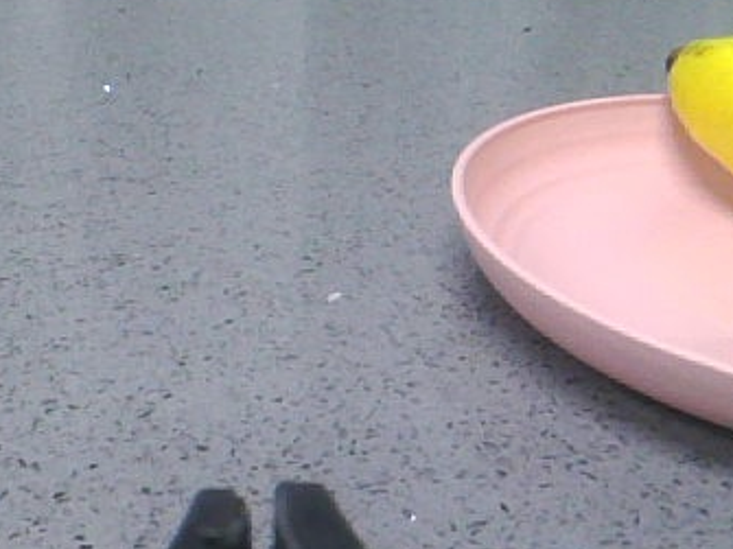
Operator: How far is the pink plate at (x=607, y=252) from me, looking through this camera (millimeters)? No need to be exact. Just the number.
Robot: 338
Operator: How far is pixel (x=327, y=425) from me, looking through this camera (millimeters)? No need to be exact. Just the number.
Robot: 250
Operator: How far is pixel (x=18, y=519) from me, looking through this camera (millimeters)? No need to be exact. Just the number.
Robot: 211
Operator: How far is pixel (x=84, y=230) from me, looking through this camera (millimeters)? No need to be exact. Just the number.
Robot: 333
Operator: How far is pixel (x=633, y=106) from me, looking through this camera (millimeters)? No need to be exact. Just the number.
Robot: 388
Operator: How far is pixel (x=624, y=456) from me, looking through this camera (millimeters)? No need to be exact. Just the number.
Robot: 250
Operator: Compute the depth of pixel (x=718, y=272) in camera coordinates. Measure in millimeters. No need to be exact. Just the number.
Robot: 333
